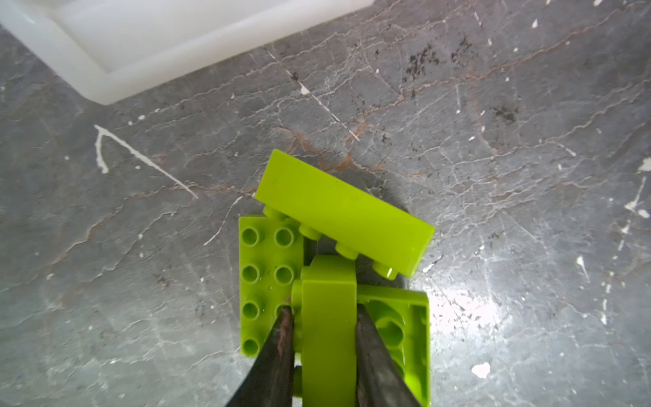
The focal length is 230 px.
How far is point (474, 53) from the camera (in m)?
0.10
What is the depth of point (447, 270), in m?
0.11
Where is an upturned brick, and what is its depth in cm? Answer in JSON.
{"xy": [397, 324], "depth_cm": 9.7}
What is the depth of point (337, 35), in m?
0.11
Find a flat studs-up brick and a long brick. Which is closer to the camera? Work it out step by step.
Flat studs-up brick: pixel (270, 282), depth ≈ 10.8 cm
Long brick: pixel (343, 218), depth ≈ 8.2 cm
Depths: 8.2 < 10.8
Closer to the camera: long brick
